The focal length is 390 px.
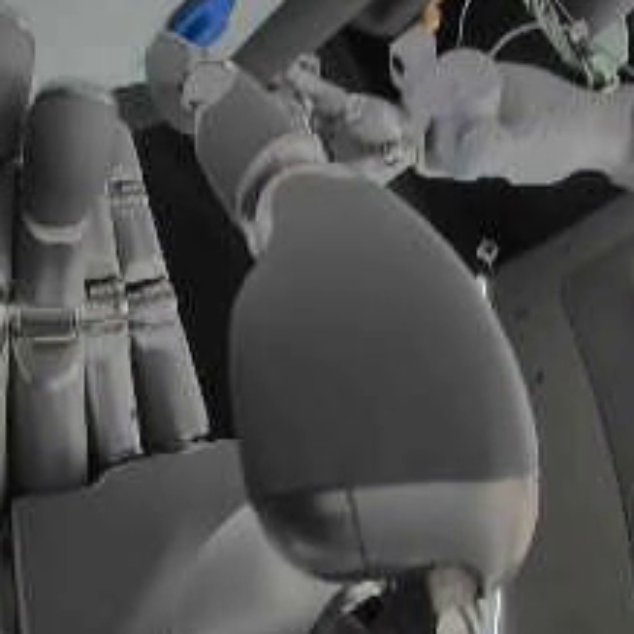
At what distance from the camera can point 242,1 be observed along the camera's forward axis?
0.931 ft

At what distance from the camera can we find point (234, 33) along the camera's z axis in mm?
339

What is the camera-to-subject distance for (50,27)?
14.2 cm

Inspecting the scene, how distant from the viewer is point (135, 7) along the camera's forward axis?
184 mm

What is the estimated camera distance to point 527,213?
2373 mm

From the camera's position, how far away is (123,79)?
0.257 metres

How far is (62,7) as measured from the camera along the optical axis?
13.5cm
